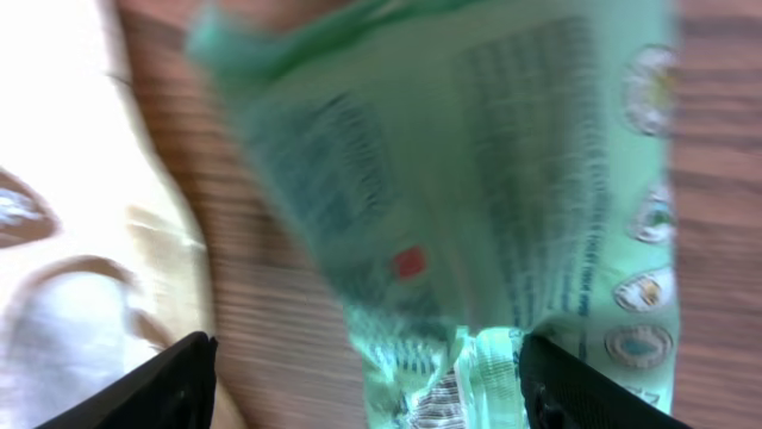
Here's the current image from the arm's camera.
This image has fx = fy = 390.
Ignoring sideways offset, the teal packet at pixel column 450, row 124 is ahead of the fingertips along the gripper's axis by 2 cm.
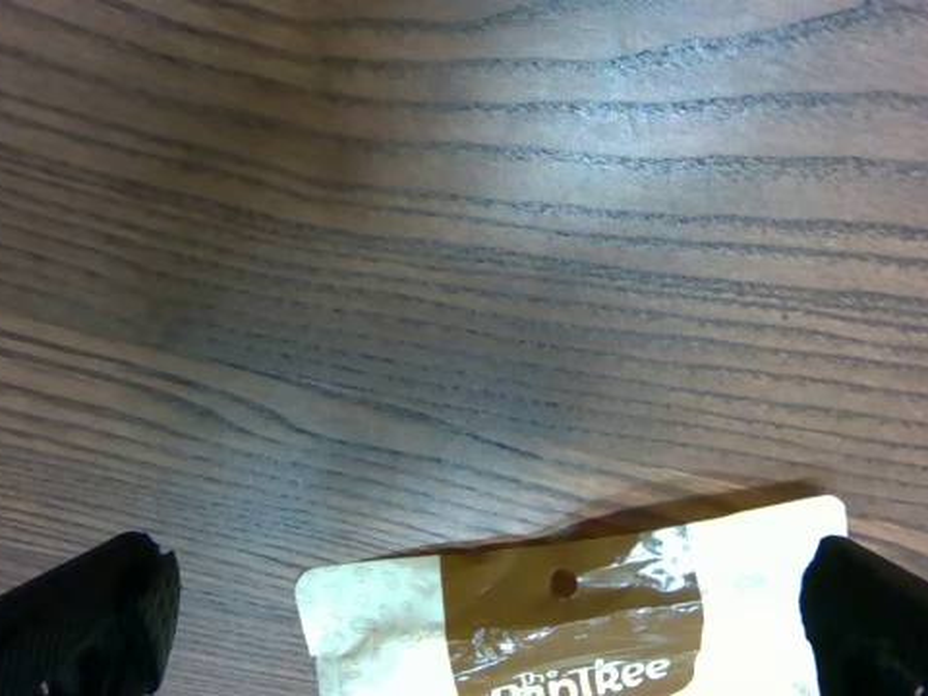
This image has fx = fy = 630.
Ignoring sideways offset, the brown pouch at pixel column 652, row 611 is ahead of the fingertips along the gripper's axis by 5 cm.
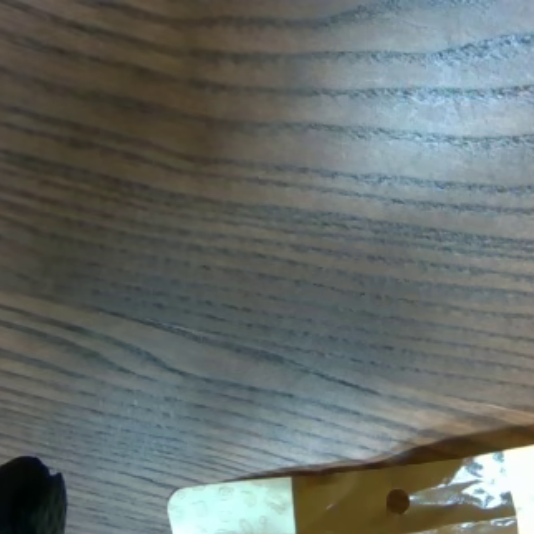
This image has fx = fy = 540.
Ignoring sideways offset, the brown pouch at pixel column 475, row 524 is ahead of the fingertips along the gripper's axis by 5 cm.
